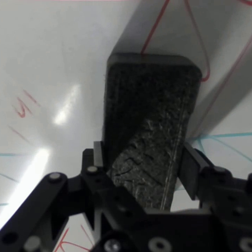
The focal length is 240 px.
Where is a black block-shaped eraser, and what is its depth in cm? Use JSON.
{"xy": [148, 105], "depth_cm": 13.6}
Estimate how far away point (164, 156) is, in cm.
14.8
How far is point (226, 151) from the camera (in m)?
0.173
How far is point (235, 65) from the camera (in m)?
0.148
